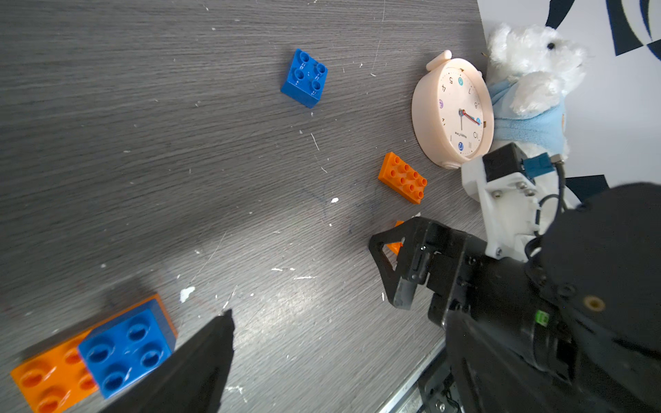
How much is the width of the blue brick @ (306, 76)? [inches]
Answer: 1.2 inches
